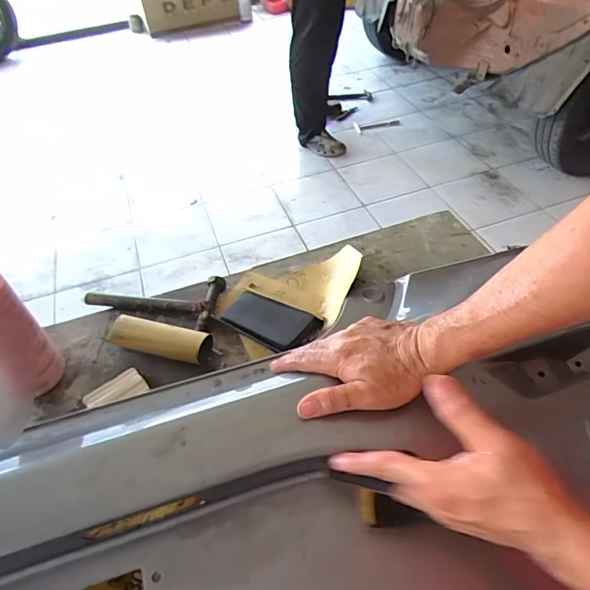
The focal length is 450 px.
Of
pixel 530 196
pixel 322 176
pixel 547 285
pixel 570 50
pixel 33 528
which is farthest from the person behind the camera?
pixel 322 176

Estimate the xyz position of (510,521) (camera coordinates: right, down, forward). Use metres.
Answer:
(0.147, 0.154, 0.310)

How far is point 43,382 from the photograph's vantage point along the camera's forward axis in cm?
59.7

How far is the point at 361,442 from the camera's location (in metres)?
0.404

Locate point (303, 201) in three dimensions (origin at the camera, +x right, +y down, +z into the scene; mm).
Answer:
(32, -371, 1806)

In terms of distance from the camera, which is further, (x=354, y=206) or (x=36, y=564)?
(x=354, y=206)

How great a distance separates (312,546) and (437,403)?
0.176m

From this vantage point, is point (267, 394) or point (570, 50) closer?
point (267, 394)

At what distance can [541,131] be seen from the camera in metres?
1.633

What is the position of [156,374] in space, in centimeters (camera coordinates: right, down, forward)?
(-18.9, 10.8, 62.1)

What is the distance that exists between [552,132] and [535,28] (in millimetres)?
341

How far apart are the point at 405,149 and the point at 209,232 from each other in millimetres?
953

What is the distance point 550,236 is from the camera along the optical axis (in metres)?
0.335

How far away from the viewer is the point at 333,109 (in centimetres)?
224.6

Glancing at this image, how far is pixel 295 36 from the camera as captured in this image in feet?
5.657

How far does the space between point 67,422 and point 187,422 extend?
182mm

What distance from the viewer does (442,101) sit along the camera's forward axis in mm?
2270

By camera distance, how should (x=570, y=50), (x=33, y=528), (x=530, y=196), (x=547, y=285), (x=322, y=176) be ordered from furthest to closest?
(x=322, y=176) > (x=530, y=196) > (x=570, y=50) > (x=33, y=528) > (x=547, y=285)

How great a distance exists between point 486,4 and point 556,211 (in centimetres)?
77.7

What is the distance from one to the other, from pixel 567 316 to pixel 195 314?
49.0 cm

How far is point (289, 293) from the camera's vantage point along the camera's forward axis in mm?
700

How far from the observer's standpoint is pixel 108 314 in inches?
27.63
